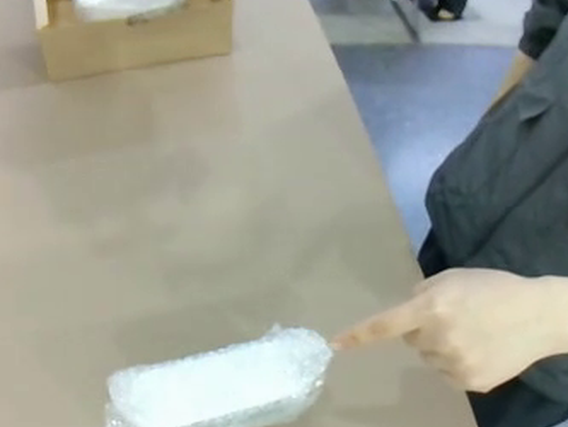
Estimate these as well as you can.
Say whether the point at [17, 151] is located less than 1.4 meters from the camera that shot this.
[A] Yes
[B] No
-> A
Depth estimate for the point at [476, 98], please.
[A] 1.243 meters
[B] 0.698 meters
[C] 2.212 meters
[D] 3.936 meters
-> C
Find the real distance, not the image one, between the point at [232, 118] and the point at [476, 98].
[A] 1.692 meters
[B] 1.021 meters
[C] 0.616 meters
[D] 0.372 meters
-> A
